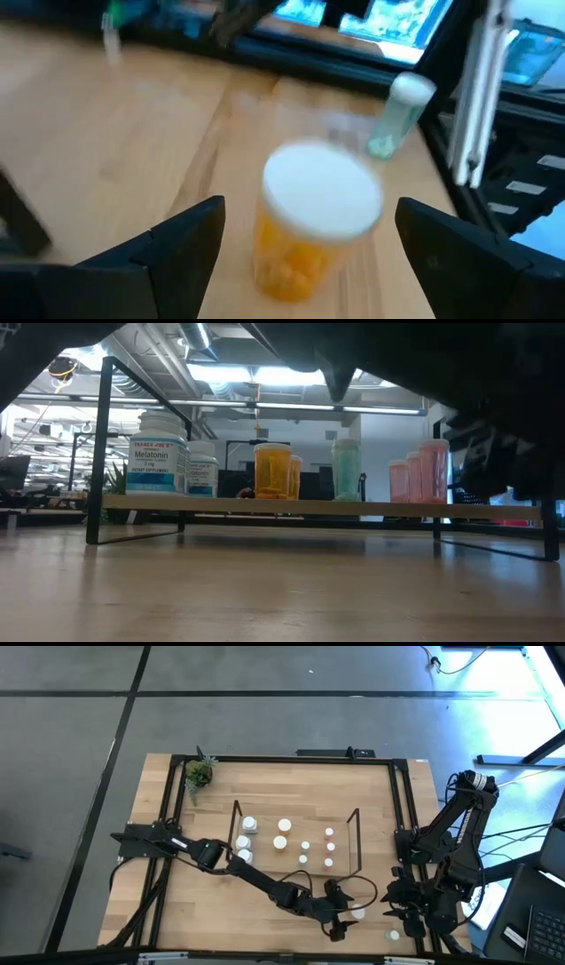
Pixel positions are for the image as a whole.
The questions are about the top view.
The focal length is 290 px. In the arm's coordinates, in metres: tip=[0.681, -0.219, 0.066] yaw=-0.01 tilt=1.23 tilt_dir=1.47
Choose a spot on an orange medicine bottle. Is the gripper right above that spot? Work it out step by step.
Orange medicine bottle: at (310, 225)
Going straight down, the gripper lands at: (312, 212)
Offset right in the picture ≈ -0.004 m
Offset up in the picture ≈ -0.014 m
Picture right, in the arm's axes = (cos(yaw), sin(yaw)) = (cos(-0.01), sin(-0.01)) = (1.000, -0.010)
Picture up, in the arm's axes = (-sin(yaw), cos(yaw)) = (0.010, 1.000)
Move = offset right × picture right + offset up × picture up = -0.004 × (1.000, -0.010) + (-0.014) × (0.010, 1.000) = (-0.004, -0.014) m
Goal = tip + move = (0.681, -0.219) + (-0.004, -0.014) = (0.677, -0.233) m
Distance to move = √((-0.004)² + (-0.014)²) = 0.015 m
Lined up (within 0.02 m)? 0.015 < 0.02, so yes
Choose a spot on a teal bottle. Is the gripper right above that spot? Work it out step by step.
Teal bottle: at (399, 115)
Going straight down, the gripper lands at: (312, 212)
Offset right in the picture ≈ 0.074 m
Offset up in the picture ≈ 0.105 m
Picture right, in the arm's axes = (cos(yaw), sin(yaw)) = (cos(-0.01), sin(-0.01)) = (1.000, -0.010)
Picture up, in the arm's axes = (-sin(yaw), cos(yaw)) = (0.010, 1.000)
Move = offset right × picture right + offset up × picture up = 0.074 × (1.000, -0.010) + 0.105 × (0.010, 1.000) = (0.075, 0.104) m
Goal = tip + move = (0.681, -0.219) + (0.075, 0.104) = (0.756, -0.115) m
Distance to move = √(0.075² + 0.104²) = 0.128 m
Lined up (within 0.02 m)? 0.128 ≥ 0.02, so no
